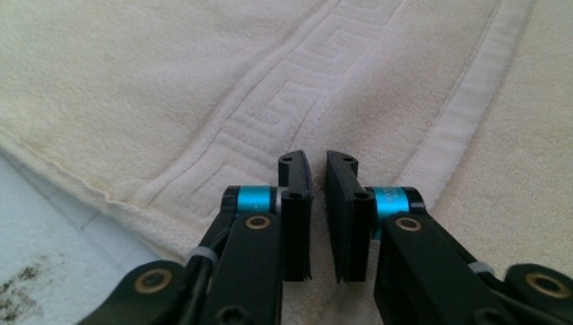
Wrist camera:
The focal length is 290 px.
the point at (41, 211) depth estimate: 12.0 cm.
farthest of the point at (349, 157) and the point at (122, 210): The point at (122, 210).
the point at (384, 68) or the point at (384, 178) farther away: The point at (384, 68).
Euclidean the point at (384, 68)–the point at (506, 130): 6.2 cm.
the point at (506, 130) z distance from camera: 13.0 cm.
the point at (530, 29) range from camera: 16.1 cm.
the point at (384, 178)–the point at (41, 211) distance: 13.7 cm.
